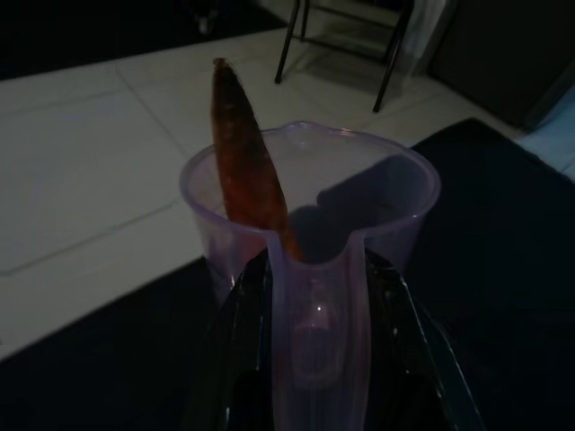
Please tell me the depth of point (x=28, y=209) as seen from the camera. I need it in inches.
34.1 inches

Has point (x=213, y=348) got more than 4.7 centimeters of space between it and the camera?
yes

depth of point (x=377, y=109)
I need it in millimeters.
1324 millimeters

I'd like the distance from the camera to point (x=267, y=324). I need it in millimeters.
72 millimeters

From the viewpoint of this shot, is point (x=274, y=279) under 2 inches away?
no

